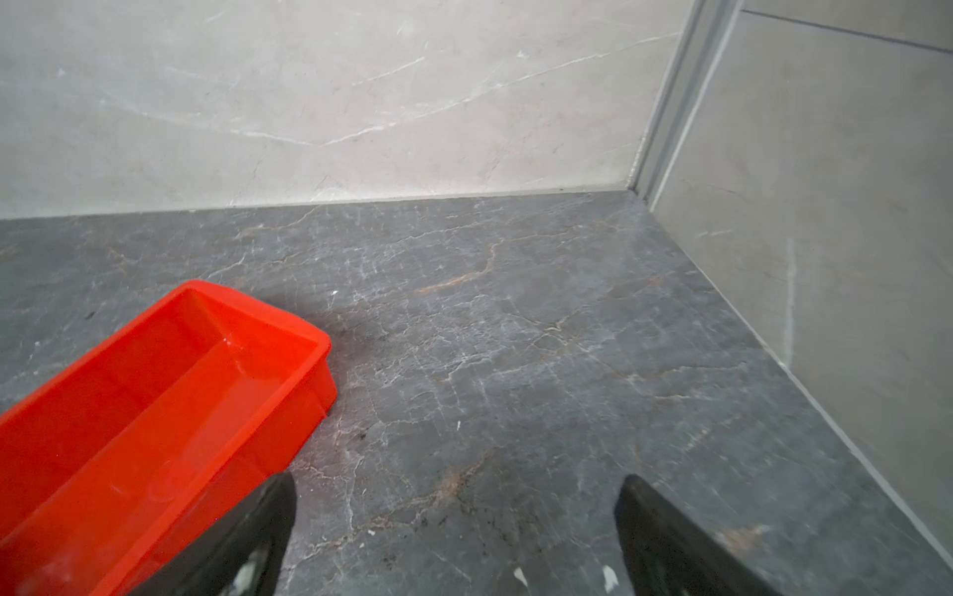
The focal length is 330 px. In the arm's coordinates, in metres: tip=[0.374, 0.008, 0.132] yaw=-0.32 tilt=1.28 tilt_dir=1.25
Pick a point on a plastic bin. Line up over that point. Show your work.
Plastic bin: pixel (190, 406)
Where the gripper would land: (459, 574)
Gap right in the image ~ -0.195 m
Gap up in the image ~ 0.093 m
Image right, in the arm's axes = (cos(yaw), sin(yaw)) = (cos(-0.32), sin(-0.32)) = (0.949, -0.315)
Image up, in the arm's axes = (-sin(yaw), cos(yaw)) = (0.315, 0.949)
Move = gap right * image right + gap up * image up = -0.195 * (0.949, -0.315) + 0.093 * (0.315, 0.949) = (-0.156, 0.150) m
Goal = tip + move = (0.374, 0.008) + (-0.156, 0.150) = (0.218, 0.158) m
Distance to move = sqrt((-0.156)**2 + 0.150**2) = 0.216 m
Lined up before the move (within 0.02 m)? 0.216 >= 0.02, so no
